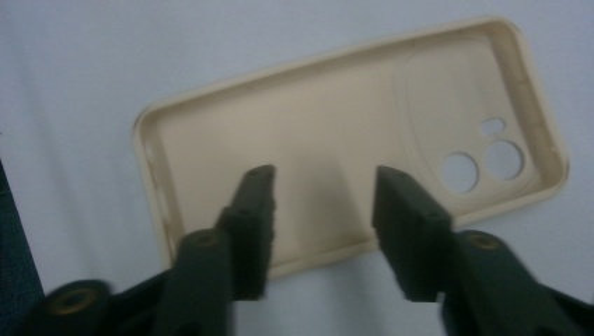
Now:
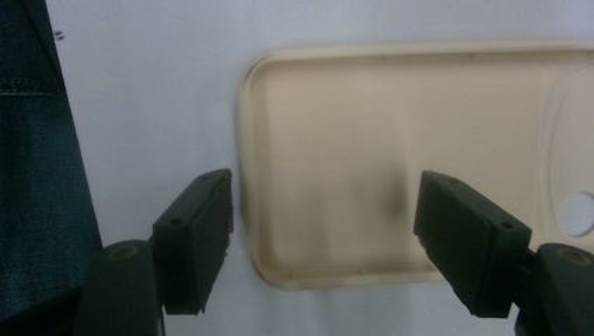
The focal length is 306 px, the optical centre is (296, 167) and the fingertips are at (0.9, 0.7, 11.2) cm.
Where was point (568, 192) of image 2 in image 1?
[441, 156]
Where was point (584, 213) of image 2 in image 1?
[465, 171]
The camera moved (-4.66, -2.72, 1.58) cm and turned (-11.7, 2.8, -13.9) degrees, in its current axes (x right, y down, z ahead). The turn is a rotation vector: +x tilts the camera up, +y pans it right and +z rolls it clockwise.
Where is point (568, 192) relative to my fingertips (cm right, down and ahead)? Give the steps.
Same point in image 1: (441, 156)
Lens distortion: small
Without the rotation = (441, 156) rotated by (11.7, -2.8, 13.9) degrees = (431, 127)
Shift in x = 431 - 568 = -137 px
Pixels from centre = 431 - 296 = 135 px
Depth = (focal length * move right - pixels from centre * move ahead) / shift = (306 * (-4.66) - 135 * 1.58) / (-137) = (-1425.96 - 213.3) / (-137) = -1639.26 / (-137) = 12.0 cm
Right of the camera = (x - centre x) * depth / focal length = (568 - 296) * 12.0 / 306 = 10.7 cm
Down from the camera = (y - centre y) * depth / focal length = (192 - 167) * 12.0 / 306 = 1.0 cm
Offset = (right, down, depth) - fingertips = (10.7, 1.0, 12.0) - (0.9, 0.7, 11.2) = (9.8, 0.3, 0.8) cm
Between the fingers? no
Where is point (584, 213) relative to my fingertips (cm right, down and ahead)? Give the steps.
Same point in image 1: (465, 171)
Lens distortion: small
Without the rotation = (465, 171) rotated by (11.7, -2.8, 13.9) degrees = (449, 147)
Shift in x = 449 - 584 = -135 px
Pixels from centre = 449 - 296 = 153 px
Depth = (focal length * move right - pixels from centre * move ahead) / shift = (306 * (-4.66) - 153 * 1.58) / (-135) = (-1425.96 - 241.74) / (-135) = -1667.7 / (-135) = 12.4 cm
Right of the camera = (x - centre x) * depth / focal length = (584 - 296) * 12.4 / 306 = 11.7 cm
Down from the camera = (y - centre y) * depth / focal length = (213 - 167) * 12.4 / 306 = 1.9 cm
Offset = (right, down, depth) - fingertips = (11.7, 1.9, 12.4) - (0.9, 0.7, 11.2) = (10.8, 1.2, 1.2) cm
Between the fingers? no
